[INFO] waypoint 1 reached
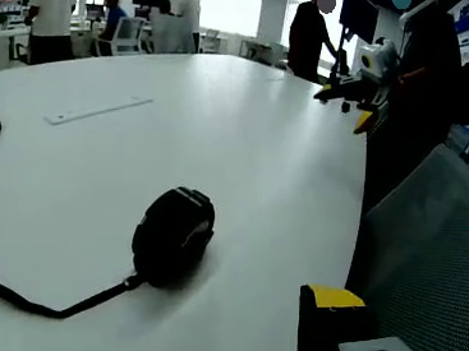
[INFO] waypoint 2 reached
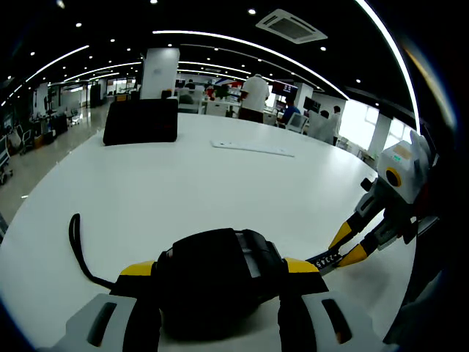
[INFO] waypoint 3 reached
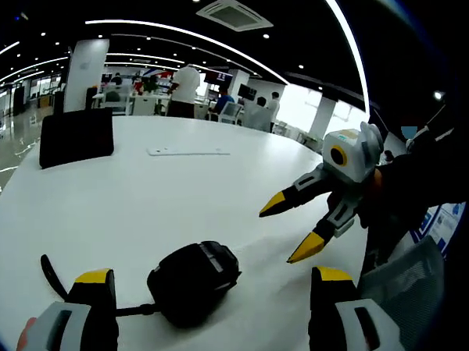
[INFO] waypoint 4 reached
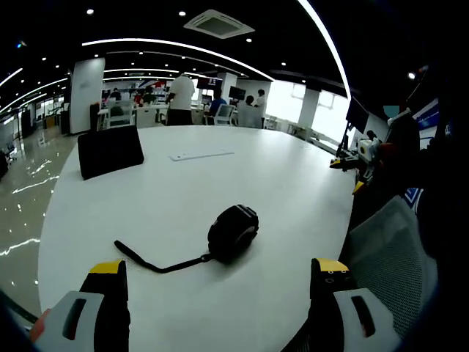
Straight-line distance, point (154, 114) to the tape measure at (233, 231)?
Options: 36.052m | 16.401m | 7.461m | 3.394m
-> 3.394m
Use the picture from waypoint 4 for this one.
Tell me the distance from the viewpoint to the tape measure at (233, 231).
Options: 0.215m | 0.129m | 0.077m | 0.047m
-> 0.215m
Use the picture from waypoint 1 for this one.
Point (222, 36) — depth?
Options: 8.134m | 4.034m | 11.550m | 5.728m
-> 5.728m
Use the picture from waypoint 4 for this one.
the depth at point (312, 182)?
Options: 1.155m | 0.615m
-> 0.615m
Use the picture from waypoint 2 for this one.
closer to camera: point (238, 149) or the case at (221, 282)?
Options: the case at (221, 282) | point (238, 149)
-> the case at (221, 282)
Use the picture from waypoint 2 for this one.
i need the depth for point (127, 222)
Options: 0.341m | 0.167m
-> 0.167m
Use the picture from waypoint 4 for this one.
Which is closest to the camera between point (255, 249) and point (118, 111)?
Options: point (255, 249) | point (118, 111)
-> point (255, 249)
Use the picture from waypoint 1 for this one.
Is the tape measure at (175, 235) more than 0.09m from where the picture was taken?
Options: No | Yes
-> Yes
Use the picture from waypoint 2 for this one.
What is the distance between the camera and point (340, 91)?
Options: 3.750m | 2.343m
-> 3.750m
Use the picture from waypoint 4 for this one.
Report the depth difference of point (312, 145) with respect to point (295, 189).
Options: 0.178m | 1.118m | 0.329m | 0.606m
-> 1.118m
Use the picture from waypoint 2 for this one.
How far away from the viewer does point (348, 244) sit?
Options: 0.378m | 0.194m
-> 0.194m
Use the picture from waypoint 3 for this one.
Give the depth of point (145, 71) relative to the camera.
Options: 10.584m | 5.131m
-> 5.131m
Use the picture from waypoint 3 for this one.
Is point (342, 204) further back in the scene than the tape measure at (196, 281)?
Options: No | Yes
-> Yes
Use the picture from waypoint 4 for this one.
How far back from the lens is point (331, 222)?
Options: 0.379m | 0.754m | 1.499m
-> 0.379m
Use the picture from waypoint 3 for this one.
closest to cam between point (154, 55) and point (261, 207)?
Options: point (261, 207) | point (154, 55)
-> point (261, 207)
